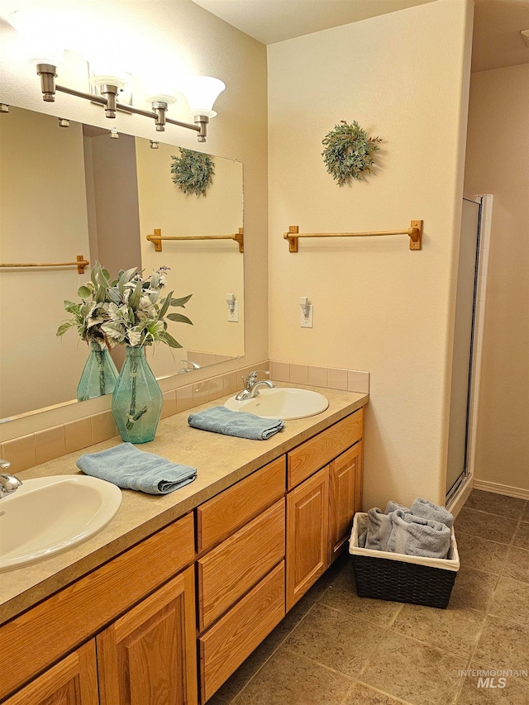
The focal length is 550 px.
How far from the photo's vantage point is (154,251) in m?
2.12

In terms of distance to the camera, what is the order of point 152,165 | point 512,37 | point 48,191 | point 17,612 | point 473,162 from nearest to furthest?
point 17,612
point 48,191
point 152,165
point 512,37
point 473,162

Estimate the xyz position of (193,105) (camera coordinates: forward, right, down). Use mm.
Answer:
(2129, -276, -955)

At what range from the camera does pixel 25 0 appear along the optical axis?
158 centimetres

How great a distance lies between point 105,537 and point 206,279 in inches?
52.7

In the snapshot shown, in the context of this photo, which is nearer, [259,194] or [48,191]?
[48,191]

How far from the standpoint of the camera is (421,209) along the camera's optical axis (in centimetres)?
237

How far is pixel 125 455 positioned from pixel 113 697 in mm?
651

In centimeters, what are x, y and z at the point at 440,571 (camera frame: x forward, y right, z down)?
(219, 70, 87)

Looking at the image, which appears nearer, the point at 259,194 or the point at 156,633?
the point at 156,633

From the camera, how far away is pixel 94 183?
186 cm

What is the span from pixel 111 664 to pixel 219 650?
48 cm

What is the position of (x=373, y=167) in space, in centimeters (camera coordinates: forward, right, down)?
(245, 48, -82)

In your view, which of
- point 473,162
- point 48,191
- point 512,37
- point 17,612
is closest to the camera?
point 17,612

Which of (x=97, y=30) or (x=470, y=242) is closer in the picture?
(x=97, y=30)

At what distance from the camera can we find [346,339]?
2629mm

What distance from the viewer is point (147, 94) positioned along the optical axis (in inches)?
79.6

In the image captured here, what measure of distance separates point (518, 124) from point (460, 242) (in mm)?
857

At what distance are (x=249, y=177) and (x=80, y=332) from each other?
121 centimetres

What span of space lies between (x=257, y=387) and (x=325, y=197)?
95 centimetres

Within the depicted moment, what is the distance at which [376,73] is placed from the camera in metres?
2.39

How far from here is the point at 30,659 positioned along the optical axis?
1.12 metres

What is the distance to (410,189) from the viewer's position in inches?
93.7
